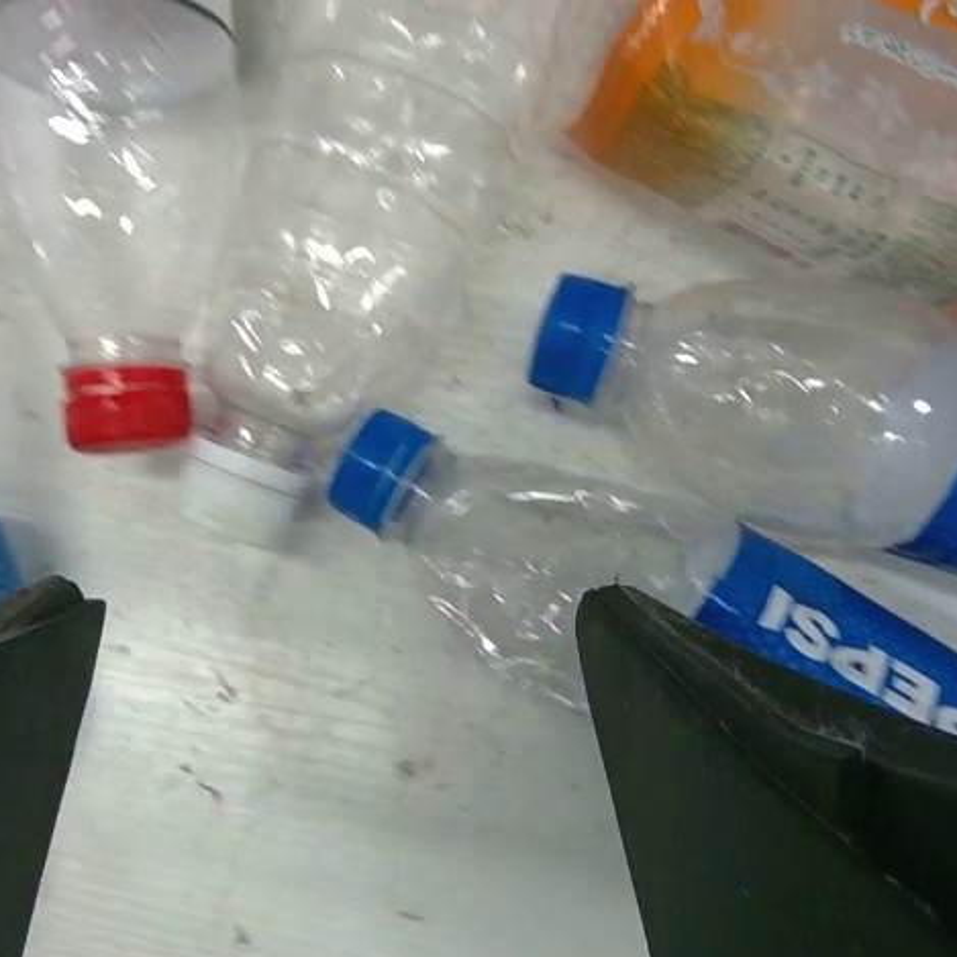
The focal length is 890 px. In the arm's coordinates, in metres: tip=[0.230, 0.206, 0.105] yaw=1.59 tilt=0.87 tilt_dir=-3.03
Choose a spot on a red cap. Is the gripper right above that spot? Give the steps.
Red cap: pixel (127, 398)
Going straight down, the gripper lands at: (379, 551)
Offset right in the picture ~ -0.059 m
Offset up in the picture ~ 0.040 m
Picture right, in the arm's axes = (cos(yaw), sin(yaw)) = (cos(1.59), sin(1.59)) = (-0.019, 1.000)
Picture up, in the arm's axes = (-sin(yaw), cos(yaw)) = (-1.000, -0.019)
Move = offset right * picture right + offset up * picture up = -0.059 * (-0.019, 1.000) + 0.040 * (-1.000, -0.019) = (-0.039, -0.060) m
Goal = tip + move = (0.230, 0.206) + (-0.039, -0.060) = (0.191, 0.146) m
Length of the move = sqrt((-0.039)**2 + (-0.060)**2) = 0.072 m
Lined up (within 0.02 m)? 0.072 >= 0.02, so no
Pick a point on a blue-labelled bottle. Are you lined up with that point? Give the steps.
Blue-labelled bottle: pixel (872, 423)
Going straight down, the gripper lands at: (379, 551)
Offset right in the picture ~ 0.113 m
Offset up in the picture ~ 0.032 m
Picture right, in the arm's axes = (cos(yaw), sin(yaw)) = (cos(1.59), sin(1.59)) = (-0.019, 1.000)
Picture up, in the arm's axes = (-sin(yaw), cos(yaw)) = (-1.000, -0.019)
Move = offset right * picture right + offset up * picture up = 0.113 * (-0.019, 1.000) + 0.032 * (-1.000, -0.019) = (-0.034, 0.112) m
Goal = tip + move = (0.230, 0.206) + (-0.034, 0.112) = (0.196, 0.318) m
Length of the move = sqrt((-0.034)**2 + 0.112**2) = 0.117 m
Lined up (within 0.02 m)? 0.117 >= 0.02, so no
